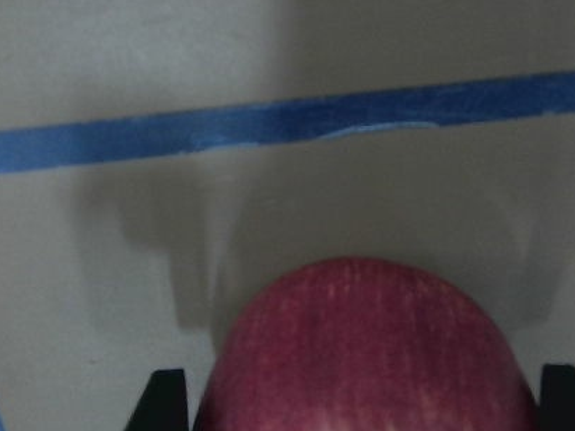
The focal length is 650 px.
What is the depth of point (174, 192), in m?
0.146
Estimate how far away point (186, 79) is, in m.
0.137
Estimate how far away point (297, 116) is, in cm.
14.2
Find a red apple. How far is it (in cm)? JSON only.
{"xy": [363, 375], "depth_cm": 11.7}
